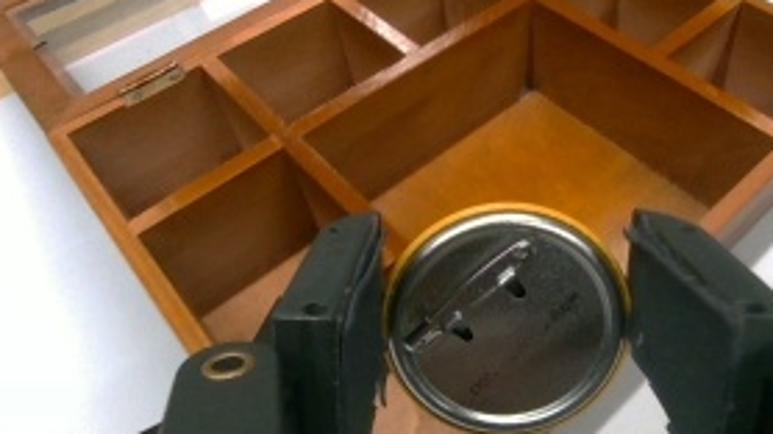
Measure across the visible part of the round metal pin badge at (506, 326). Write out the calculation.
Real span ≈ 3.5 cm
Edges: (506, 210), (506, 432)
Span in pixels = 432 - 210 = 222 px
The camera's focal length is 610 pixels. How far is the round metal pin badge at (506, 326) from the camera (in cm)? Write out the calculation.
Distance = focal length × real span / span in pixels = 610 × 3.5 / 222 = 9.6 cm
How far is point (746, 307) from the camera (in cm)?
7.1
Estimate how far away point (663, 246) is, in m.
0.09
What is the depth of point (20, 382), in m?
0.22
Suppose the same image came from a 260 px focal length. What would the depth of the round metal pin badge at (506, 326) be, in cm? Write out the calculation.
Distance = focal length × real span / span in pixels = 260 × 3.5 / 222 = 4.1 cm
